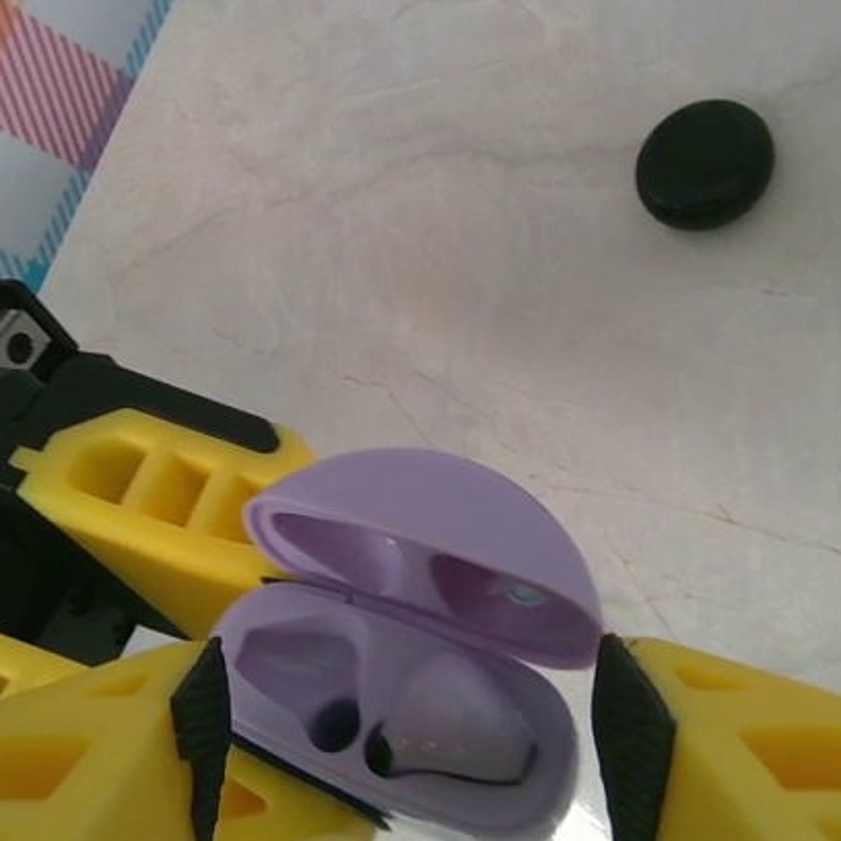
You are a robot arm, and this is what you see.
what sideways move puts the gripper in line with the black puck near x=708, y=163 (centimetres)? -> 10.8 centimetres right
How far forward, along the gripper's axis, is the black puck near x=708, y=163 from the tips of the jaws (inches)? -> 8.8 inches
